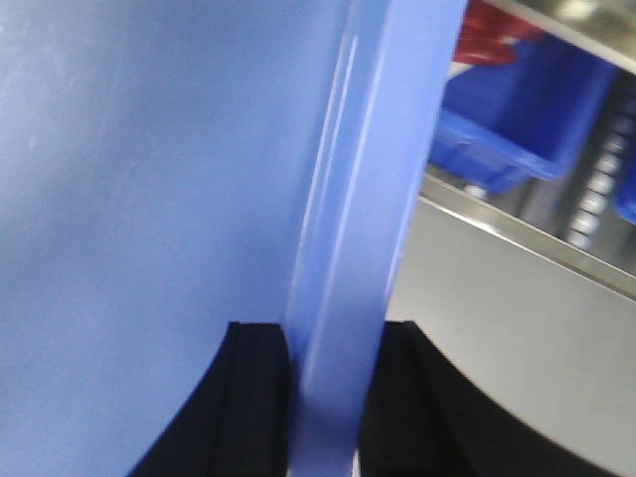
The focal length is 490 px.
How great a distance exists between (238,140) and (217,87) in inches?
0.87

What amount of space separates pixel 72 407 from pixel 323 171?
0.114 meters

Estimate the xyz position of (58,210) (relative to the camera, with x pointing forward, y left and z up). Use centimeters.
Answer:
(16.9, 8.9, 0.4)

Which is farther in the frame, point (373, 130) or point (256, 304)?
point (256, 304)

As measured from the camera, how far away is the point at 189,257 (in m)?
0.161

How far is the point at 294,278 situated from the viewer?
161 millimetres

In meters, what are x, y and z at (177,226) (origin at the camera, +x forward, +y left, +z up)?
(0.159, 0.045, -0.002)

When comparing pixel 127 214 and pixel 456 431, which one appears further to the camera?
pixel 127 214

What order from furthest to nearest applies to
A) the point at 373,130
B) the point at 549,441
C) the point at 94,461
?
the point at 94,461 → the point at 373,130 → the point at 549,441

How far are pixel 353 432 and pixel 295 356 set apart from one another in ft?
0.061

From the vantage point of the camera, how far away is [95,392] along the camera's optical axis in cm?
16.3

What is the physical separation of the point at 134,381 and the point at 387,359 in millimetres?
105

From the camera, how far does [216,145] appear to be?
0.167 meters

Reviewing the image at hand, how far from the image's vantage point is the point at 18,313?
0.547 feet

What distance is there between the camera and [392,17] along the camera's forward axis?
0.091 m

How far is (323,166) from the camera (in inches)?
6.31

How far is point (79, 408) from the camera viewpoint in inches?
6.42
